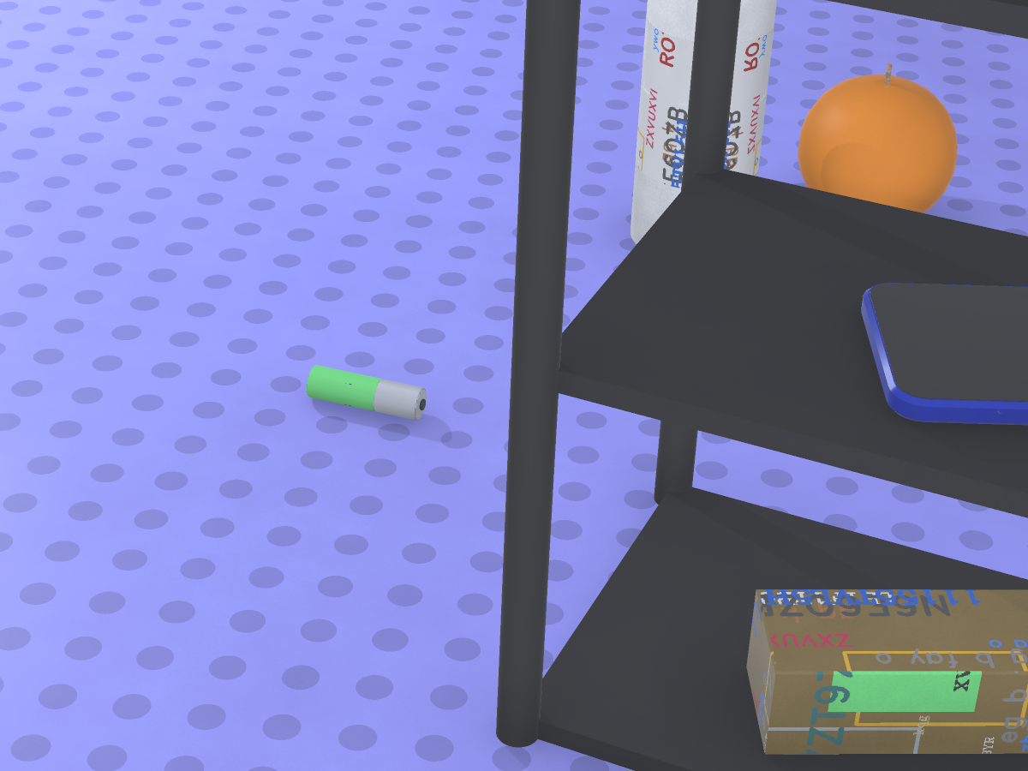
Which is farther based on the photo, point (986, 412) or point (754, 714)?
point (754, 714)

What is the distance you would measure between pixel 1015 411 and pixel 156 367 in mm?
426

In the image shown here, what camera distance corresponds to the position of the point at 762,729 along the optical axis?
2.324 feet

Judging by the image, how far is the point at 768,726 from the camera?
0.698 m

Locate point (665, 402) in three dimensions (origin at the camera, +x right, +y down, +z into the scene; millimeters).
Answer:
(46, 5, 629)

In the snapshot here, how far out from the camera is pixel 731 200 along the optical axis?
2.429 ft

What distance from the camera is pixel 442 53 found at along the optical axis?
1.216 metres

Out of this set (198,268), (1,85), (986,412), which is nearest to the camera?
(986,412)

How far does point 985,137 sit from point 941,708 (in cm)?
52.4

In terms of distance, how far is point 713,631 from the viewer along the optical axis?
76.0 centimetres

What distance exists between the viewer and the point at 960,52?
124.5 centimetres

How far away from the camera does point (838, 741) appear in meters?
0.702

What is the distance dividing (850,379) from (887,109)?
0.398 meters

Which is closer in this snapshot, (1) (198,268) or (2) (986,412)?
(2) (986,412)

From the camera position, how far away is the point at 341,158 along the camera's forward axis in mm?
1095

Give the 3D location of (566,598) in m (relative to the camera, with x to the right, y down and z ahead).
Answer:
(0.020, 0.081, 0.787)

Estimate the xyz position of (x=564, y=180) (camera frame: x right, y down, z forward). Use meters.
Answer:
(0.015, -0.059, 0.602)

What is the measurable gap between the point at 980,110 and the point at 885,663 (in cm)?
56.1

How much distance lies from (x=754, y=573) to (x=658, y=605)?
4.3 cm

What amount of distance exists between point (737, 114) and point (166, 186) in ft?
0.972

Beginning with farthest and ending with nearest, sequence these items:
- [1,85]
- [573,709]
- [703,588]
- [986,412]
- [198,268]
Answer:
1. [1,85]
2. [198,268]
3. [703,588]
4. [573,709]
5. [986,412]

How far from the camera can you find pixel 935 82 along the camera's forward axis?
3.957 feet
